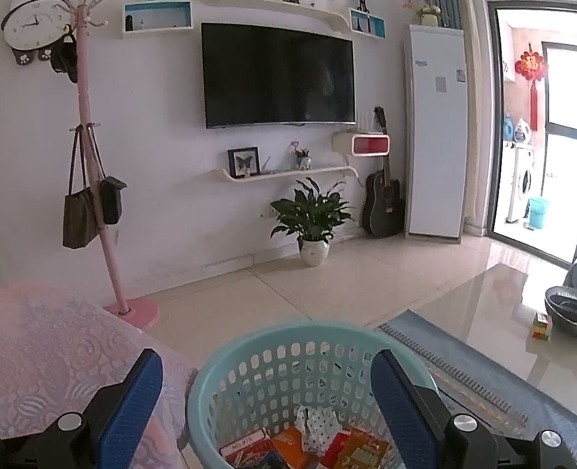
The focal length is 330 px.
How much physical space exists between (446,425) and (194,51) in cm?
193.8

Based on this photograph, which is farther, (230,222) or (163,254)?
(230,222)

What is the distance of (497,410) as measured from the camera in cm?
51.9

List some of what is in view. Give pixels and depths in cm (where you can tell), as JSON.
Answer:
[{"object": "potted plant", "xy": [312, 225], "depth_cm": 199.4}, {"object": "dark bowl", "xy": [576, 310]}, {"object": "blue rug", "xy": [474, 376], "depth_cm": 62.8}, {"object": "glass coffee table", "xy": [512, 315]}, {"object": "pink coat stand", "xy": [93, 155], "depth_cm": 128.6}, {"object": "light blue plastic basket", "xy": [248, 353], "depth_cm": 40.6}]

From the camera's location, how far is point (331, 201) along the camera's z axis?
79.38 inches

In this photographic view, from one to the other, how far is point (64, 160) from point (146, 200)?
0.519 metres

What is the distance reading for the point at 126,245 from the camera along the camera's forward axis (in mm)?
1677

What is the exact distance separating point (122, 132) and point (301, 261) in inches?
53.50

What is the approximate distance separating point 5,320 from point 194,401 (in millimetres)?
271

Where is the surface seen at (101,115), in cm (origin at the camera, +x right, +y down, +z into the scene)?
(-93.8, -64.1, 142.6)

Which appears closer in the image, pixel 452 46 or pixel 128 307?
pixel 128 307

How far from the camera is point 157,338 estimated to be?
55.82 inches

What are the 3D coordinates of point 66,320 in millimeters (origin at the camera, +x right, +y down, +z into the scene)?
(-245, 89, 297)

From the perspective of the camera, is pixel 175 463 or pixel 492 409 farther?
pixel 492 409

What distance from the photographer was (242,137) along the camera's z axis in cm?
189.4

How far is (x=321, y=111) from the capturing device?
6.825 ft

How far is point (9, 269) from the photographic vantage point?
1.316 metres

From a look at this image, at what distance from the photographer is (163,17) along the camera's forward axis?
1.417 metres
